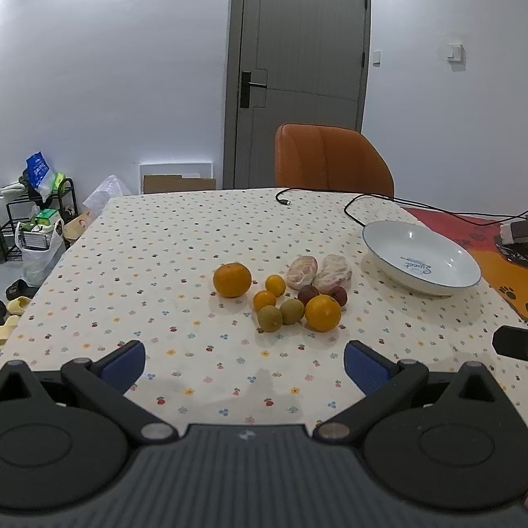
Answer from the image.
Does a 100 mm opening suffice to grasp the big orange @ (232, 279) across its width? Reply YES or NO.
YES.
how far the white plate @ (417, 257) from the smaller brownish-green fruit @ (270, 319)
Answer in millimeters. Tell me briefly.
Approximately 317 mm.
